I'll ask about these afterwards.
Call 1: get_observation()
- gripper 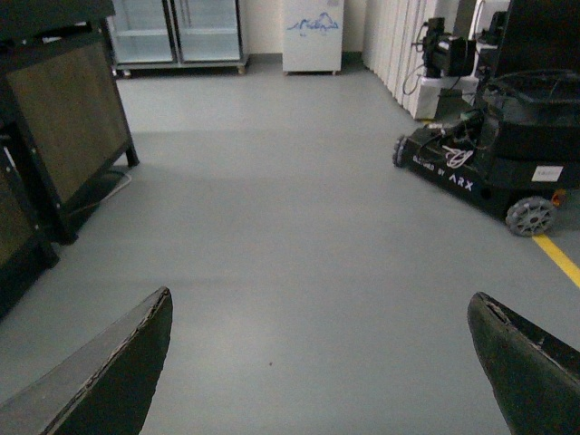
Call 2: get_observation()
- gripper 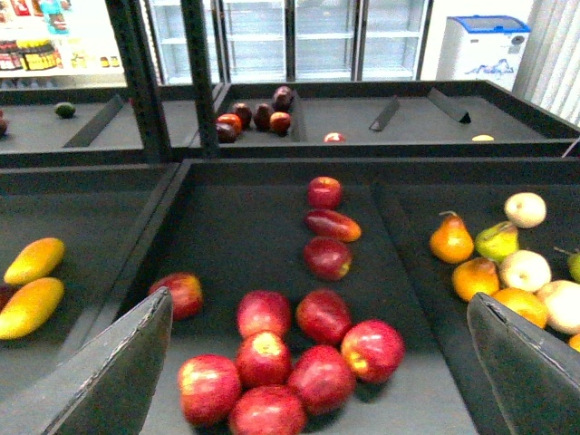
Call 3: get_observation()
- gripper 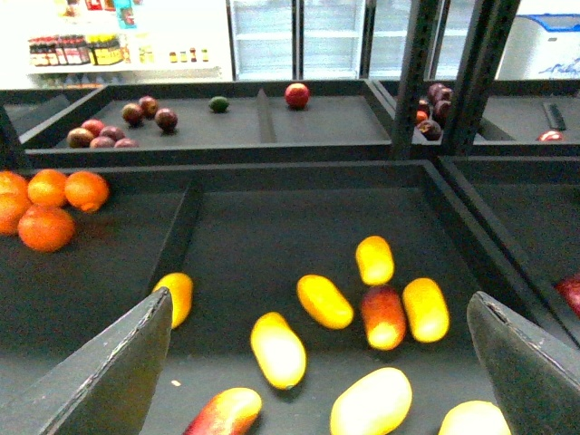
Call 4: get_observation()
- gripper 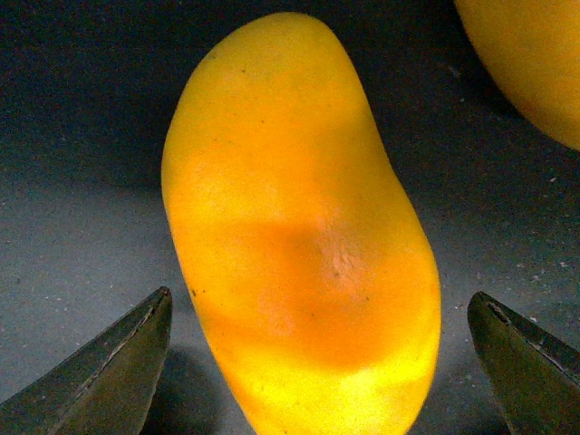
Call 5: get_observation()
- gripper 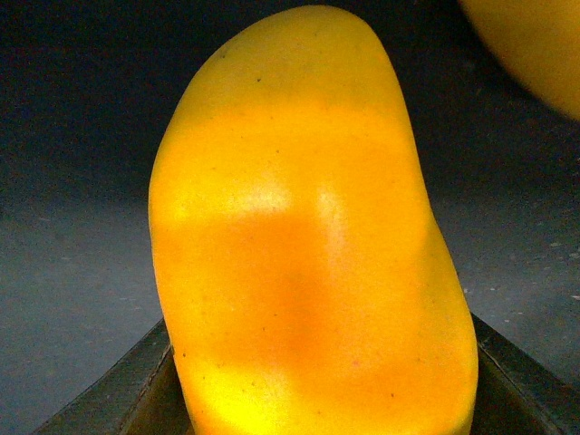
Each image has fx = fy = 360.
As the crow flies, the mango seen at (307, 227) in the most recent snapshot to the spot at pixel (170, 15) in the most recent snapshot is 11.0 cm.
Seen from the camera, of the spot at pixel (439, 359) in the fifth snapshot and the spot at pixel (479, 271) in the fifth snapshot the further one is the spot at pixel (479, 271) in the fifth snapshot.
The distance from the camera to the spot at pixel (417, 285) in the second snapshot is 64.3 cm.
